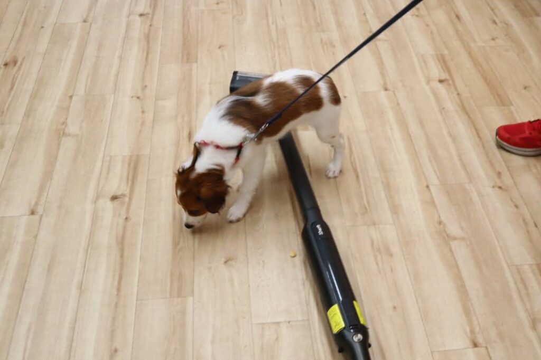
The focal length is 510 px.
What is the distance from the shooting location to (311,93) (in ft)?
5.43

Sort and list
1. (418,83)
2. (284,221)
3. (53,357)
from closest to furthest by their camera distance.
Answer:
(53,357), (284,221), (418,83)

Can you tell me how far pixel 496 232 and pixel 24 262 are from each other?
164 cm

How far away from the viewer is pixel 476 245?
5.86ft

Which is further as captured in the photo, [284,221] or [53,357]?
[284,221]

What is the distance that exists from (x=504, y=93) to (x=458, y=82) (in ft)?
0.68

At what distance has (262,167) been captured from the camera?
5.84 feet

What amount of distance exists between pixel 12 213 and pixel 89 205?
27 centimetres

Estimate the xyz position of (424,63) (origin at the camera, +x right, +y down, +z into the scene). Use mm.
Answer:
(745, -564, 2467)

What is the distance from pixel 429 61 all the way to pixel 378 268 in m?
1.24

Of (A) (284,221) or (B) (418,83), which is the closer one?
(A) (284,221)

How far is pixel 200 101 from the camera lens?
2258 mm

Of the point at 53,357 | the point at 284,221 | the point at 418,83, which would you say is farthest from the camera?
the point at 418,83

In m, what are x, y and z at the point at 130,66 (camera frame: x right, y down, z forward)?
(-0.66, -0.54, 2.42)

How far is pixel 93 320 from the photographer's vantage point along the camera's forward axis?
158 centimetres

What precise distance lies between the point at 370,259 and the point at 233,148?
0.61m

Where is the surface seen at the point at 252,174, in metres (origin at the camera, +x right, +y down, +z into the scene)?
(-0.06, -0.02, 1.77)

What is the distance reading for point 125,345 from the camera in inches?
60.5

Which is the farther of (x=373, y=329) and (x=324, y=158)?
(x=324, y=158)

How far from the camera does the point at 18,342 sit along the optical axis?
5.04ft

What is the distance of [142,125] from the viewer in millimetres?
2146

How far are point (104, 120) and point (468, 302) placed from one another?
1580 millimetres

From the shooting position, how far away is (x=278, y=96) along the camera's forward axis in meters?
1.63
